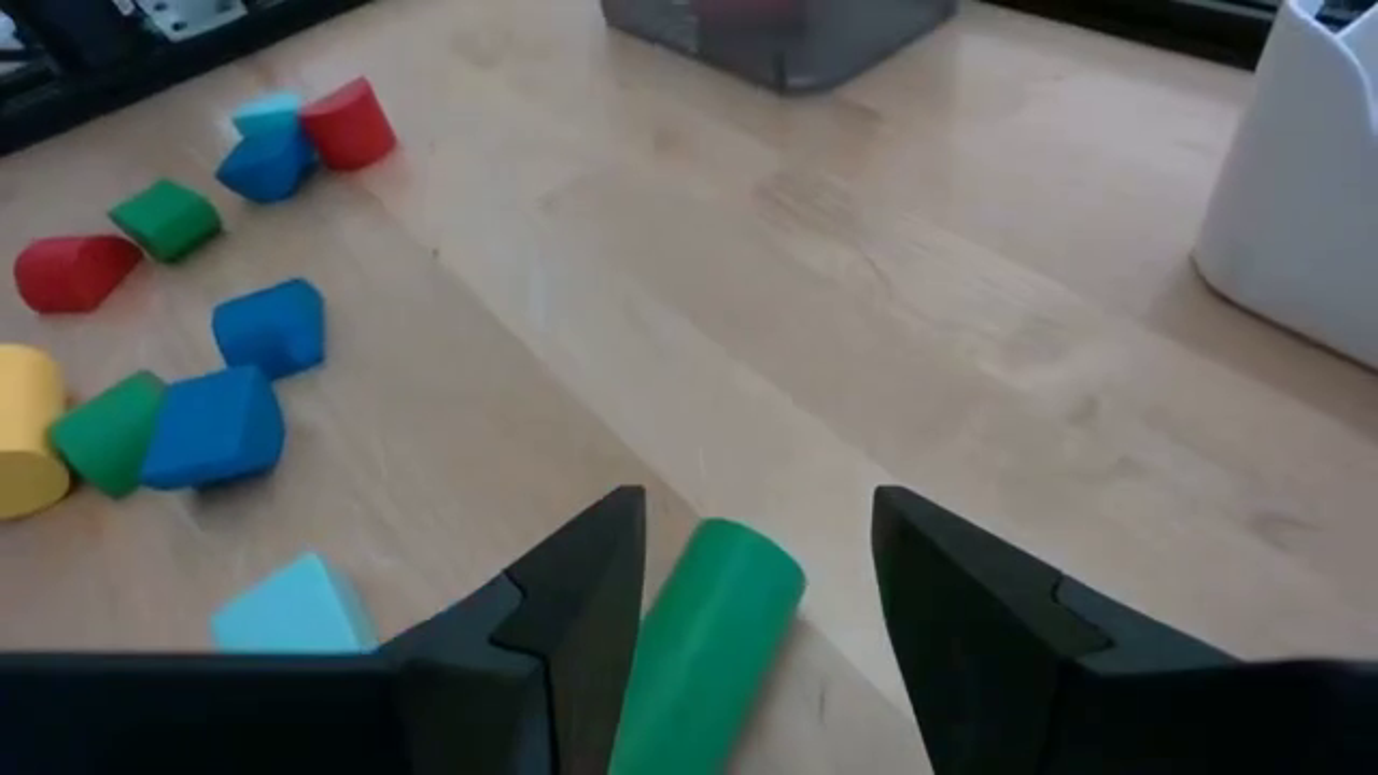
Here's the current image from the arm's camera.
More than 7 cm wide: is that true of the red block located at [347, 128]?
no
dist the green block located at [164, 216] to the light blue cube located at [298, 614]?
22.6 cm
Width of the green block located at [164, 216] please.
3.4 cm
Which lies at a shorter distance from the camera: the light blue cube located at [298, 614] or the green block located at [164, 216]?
the light blue cube
